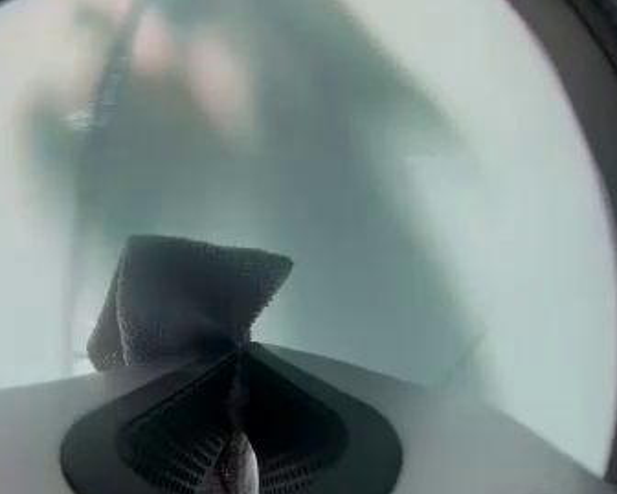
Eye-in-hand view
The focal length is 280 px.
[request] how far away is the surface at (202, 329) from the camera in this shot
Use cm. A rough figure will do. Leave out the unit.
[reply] 10
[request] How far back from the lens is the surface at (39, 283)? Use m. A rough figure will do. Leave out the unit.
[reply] 0.12
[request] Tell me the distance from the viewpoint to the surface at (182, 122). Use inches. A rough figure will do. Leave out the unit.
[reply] 6
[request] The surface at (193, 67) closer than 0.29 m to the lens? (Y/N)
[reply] Y
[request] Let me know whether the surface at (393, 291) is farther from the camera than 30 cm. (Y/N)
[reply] N
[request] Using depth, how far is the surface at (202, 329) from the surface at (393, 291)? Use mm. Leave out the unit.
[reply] 100
